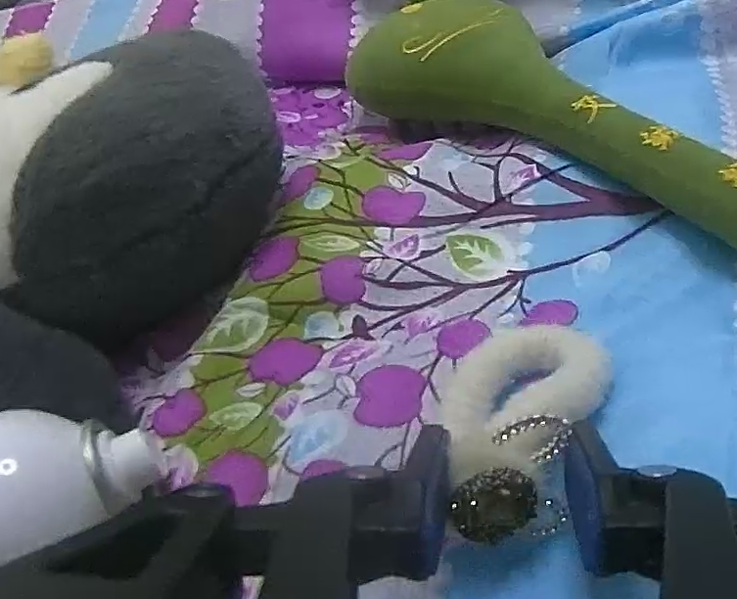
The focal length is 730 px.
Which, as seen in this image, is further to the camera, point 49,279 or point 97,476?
point 49,279

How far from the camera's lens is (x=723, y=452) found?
0.163m

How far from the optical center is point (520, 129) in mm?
302

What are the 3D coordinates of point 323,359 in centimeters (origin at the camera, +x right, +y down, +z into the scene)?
(-1.5, 2.0, 24.0)

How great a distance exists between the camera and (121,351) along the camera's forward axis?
263mm

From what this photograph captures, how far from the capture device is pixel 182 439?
0.230m

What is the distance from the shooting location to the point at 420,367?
0.742 ft

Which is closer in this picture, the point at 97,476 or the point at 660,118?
the point at 97,476

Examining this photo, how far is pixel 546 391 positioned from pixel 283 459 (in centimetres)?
8.6

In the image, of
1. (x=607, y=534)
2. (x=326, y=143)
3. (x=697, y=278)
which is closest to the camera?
(x=607, y=534)

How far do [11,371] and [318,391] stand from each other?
4.38 inches

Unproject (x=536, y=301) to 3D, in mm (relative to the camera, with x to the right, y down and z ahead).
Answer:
(55, 1, 234)

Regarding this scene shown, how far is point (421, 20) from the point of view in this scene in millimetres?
362

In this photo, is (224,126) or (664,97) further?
(664,97)

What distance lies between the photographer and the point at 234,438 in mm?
225

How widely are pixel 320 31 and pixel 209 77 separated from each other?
0.195 metres

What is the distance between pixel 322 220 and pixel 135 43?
4.19 inches

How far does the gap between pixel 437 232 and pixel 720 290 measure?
0.363ft

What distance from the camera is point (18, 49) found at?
0.871 feet

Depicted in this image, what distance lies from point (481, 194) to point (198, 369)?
0.417 ft

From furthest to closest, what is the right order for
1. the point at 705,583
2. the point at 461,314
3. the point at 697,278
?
the point at 461,314
the point at 697,278
the point at 705,583

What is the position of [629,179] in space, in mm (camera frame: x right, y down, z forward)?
(93, -43, 247)

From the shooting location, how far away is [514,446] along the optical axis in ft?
0.451
